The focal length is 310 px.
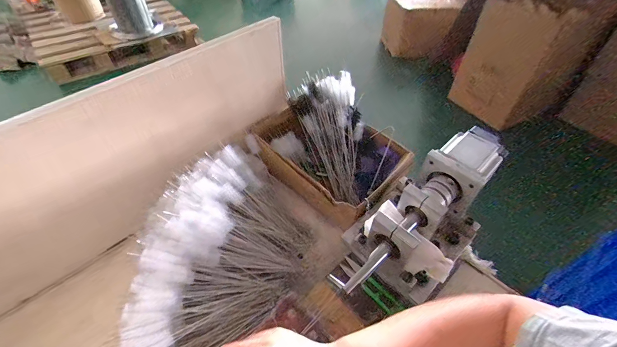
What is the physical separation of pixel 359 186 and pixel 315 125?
0.509 ft

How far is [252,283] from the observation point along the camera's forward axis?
1.558ft

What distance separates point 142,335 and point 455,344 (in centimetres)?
34.8

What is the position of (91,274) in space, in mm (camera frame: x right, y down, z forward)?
(-382, 177, 546)

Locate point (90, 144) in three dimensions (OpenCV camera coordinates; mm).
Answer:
(-323, -43, 457)

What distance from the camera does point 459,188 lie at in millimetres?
459

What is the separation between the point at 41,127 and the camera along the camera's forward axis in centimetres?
40.0

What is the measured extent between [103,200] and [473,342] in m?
0.573

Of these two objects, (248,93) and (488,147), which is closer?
(488,147)

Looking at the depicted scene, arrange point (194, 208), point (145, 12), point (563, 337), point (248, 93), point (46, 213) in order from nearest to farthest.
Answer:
point (563, 337) < point (194, 208) < point (46, 213) < point (248, 93) < point (145, 12)

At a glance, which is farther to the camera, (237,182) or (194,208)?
(237,182)

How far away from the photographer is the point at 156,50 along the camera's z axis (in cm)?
251.4

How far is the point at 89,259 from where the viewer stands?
21.67 inches

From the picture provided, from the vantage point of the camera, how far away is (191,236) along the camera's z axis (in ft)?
1.401

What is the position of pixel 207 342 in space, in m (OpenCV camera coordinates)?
(-0.137, 0.229, 0.419)

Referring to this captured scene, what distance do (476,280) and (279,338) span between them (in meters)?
0.404

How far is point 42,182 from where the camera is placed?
451mm

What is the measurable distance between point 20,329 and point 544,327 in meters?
0.701

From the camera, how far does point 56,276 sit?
52.0 centimetres

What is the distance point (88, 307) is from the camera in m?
0.532

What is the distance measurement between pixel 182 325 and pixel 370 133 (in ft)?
1.525

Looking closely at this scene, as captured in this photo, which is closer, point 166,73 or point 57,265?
point 166,73

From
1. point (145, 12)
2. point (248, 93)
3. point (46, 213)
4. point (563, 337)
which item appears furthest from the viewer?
point (145, 12)
